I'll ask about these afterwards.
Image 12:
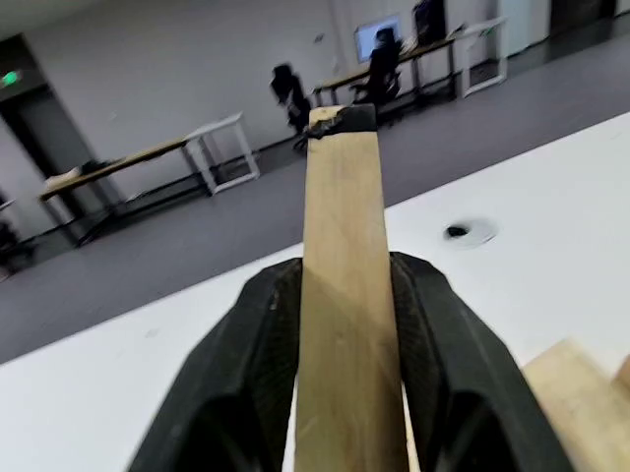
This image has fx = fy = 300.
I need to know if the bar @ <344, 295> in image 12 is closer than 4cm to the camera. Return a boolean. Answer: False
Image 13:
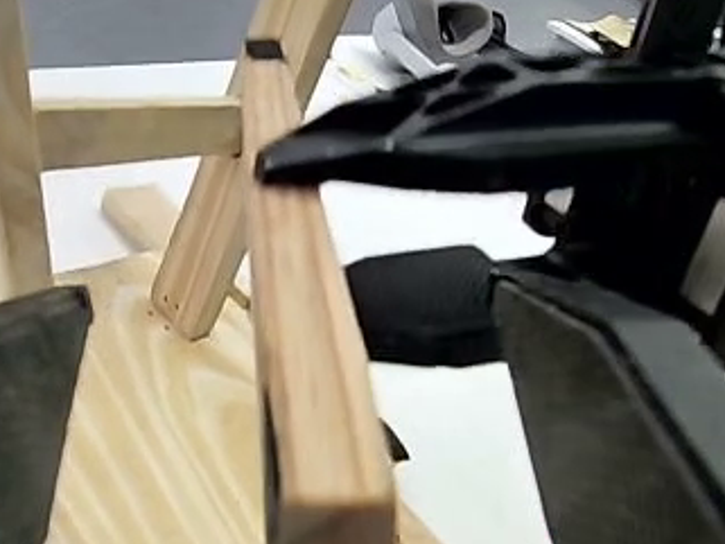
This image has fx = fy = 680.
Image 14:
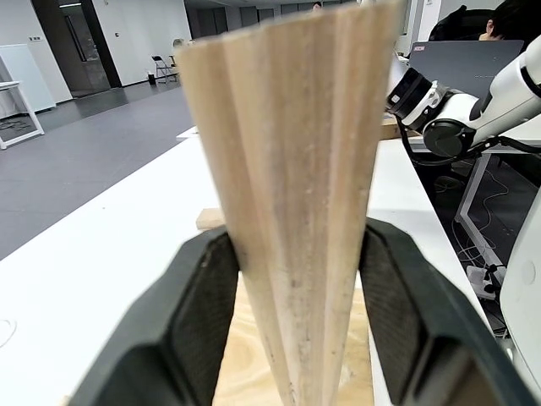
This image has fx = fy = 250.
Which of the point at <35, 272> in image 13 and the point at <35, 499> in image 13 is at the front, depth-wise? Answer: The point at <35, 499> in image 13
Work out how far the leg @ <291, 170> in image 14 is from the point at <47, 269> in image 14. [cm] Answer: 49.5cm
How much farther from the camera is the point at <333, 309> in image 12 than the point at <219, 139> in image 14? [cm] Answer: 2.1cm
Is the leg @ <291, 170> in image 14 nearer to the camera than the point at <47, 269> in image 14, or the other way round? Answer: The leg @ <291, 170> in image 14
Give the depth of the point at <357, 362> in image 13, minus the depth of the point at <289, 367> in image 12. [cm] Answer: 2.6cm
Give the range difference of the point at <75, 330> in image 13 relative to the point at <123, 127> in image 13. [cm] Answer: -13.7cm
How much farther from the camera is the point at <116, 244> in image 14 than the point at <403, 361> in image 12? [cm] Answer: 36.0cm
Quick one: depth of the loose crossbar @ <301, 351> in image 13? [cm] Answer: 9.9cm
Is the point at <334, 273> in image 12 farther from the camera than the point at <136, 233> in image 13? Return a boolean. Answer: False
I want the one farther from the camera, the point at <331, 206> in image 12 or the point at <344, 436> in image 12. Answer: The point at <331, 206> in image 12
